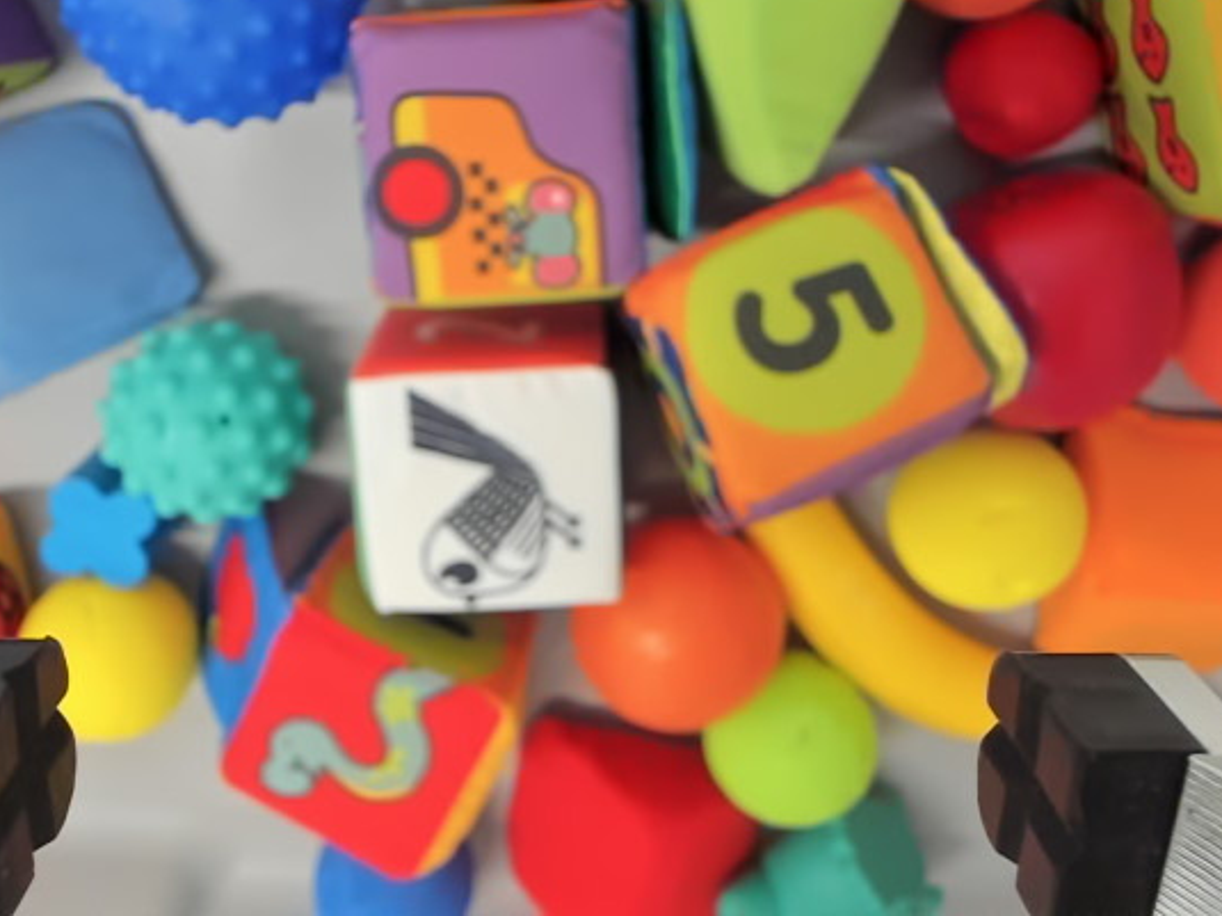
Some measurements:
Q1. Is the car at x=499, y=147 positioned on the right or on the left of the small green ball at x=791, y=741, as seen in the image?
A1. left

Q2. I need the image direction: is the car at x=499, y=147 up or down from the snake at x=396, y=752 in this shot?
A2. up

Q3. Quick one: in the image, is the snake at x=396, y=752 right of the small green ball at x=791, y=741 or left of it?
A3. left

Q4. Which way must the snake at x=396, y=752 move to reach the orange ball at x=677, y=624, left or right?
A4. right

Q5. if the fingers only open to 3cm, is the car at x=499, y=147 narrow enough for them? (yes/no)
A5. no

